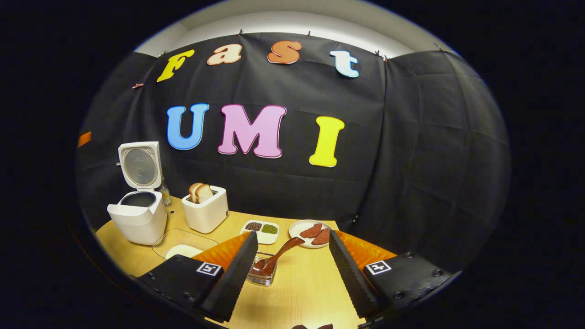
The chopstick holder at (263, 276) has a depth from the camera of 0.262m.
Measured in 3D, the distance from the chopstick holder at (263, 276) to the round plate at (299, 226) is 0.365m.
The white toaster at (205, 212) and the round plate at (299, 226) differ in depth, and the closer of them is the white toaster.
